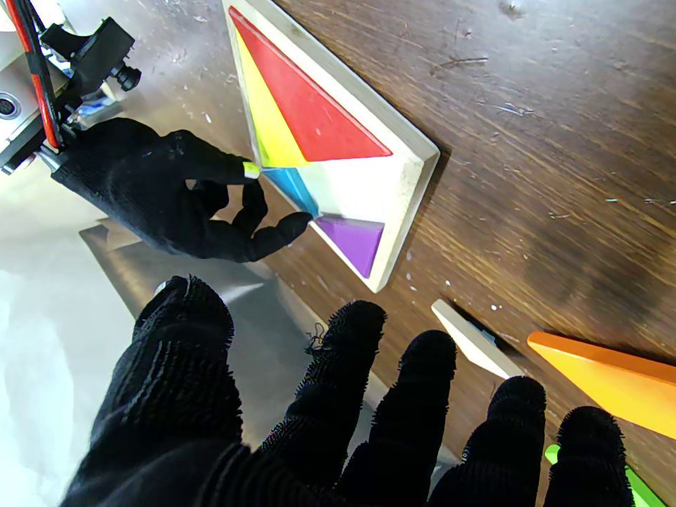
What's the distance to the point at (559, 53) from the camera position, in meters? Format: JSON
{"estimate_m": 0.110}

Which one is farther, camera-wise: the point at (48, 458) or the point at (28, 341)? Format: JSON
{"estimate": "point at (28, 341)"}

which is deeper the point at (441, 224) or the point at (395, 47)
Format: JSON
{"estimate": "point at (441, 224)"}

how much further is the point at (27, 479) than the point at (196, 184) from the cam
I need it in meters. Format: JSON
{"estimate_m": 0.166}

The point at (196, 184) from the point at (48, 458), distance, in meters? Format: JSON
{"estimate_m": 0.446}

